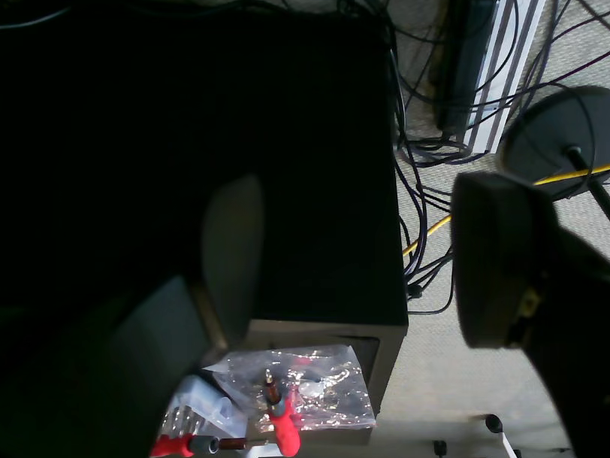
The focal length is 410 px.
Guess how far the black computer case near 143,152 is from the lens. Report lengths in inches. Along the camera's viewing axis, the black computer case near 143,152 is 13.4 inches out.
the depth at pixel 566,29 in inches? The camera's distance to pixel 566,29 comes out to 21.1 inches.
farther from camera: pixel 484,84 or pixel 291,275? Between pixel 484,84 and pixel 291,275, the one lying at greater depth is pixel 484,84.
At what distance from the camera does pixel 494,384 appear in inches? The depth of pixel 494,384 is 47.6 inches.
For pixel 541,121 and pixel 338,319, whose distance to the camera is larger? Of pixel 541,121 and pixel 338,319, the camera is farther from pixel 541,121.
What distance separates pixel 497,134 from the camera in inches? The camera is separated from pixel 497,134 by 24.5 inches.
